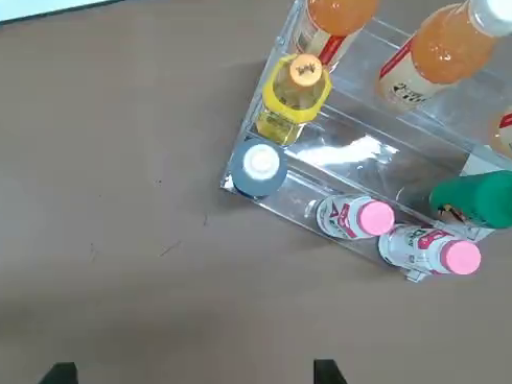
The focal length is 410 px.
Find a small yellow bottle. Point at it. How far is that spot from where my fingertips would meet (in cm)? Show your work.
Where the fingertips would meet: at (199, 363), depth ≈ 15.6 cm
Small yellow bottle: at (296, 90), depth ≈ 36.2 cm
Ahead = object depth - fingertip depth = 36.2 - 15.6 = 20.6 cm
Right of the fingertips ≈ 7.5 cm
Down from the fingertips ≈ -17.3 cm
Distance = √(ahead² + right² + down²) = √(20.6² + 7.5² + (-17.3)²) = 27.9 cm
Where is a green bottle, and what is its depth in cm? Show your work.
Position in the image: (497, 199)
Edge pixels: (492, 172), (492, 228)
Span in pixels = 228 - 172 = 56 px
Real span ≈ 6.1 cm
Distance from the camera = focal length × real span / span in pixels = 410 × 6.1 / 56 = 44.7 cm
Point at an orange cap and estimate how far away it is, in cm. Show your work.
Position in the image: (305, 66)
Edge pixels: (289, 70), (322, 70)
Span in pixels = 322 - 289 = 33 px
Real span ≈ 2.8 cm
Distance from the camera = focal length × real span / span in pixels = 410 × 2.8 / 33 = 34.8 cm
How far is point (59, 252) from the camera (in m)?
0.68
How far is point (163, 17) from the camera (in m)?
0.66
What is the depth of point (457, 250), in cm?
45.7
